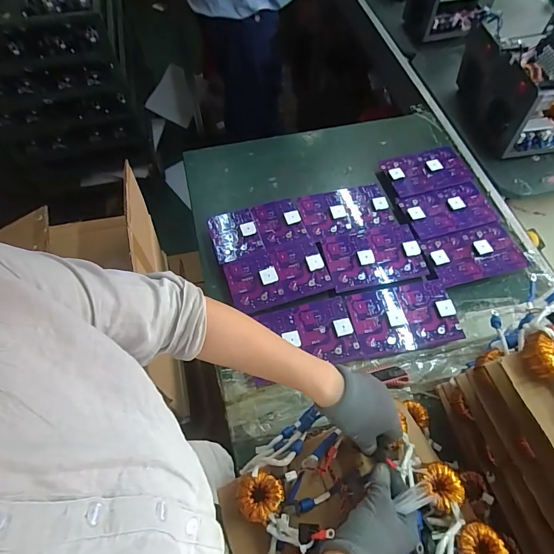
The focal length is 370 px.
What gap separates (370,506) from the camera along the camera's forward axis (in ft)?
1.352

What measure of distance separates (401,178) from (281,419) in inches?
24.01

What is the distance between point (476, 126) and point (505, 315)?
591 millimetres

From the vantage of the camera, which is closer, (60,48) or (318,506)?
(318,506)

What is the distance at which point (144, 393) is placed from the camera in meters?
0.336

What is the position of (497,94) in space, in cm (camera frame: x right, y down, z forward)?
(53.3, -44.3, 90.1)

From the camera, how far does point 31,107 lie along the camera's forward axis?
137.2 cm

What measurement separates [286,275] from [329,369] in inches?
12.82

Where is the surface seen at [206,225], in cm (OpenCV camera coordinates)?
(-15.4, -11.3, 82.1)

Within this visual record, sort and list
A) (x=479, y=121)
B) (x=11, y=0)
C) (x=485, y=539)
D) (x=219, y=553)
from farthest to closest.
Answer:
1. (x=11, y=0)
2. (x=479, y=121)
3. (x=485, y=539)
4. (x=219, y=553)

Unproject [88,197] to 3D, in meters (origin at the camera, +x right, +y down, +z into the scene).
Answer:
(-0.893, -0.375, 1.767)

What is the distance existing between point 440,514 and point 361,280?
0.404 meters

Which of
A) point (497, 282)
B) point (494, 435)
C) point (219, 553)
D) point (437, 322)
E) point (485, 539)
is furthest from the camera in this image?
point (497, 282)

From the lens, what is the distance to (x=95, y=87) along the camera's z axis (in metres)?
1.357

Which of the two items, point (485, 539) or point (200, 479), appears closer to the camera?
point (200, 479)

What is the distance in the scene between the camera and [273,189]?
2.972 ft

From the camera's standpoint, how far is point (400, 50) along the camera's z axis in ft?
4.048

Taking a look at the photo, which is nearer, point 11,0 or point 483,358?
point 483,358

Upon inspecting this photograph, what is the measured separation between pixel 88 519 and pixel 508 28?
1836 mm

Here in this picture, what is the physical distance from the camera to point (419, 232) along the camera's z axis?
809 mm

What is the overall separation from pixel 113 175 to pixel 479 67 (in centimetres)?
147.2

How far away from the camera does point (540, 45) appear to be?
39.05 inches

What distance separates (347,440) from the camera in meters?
0.546
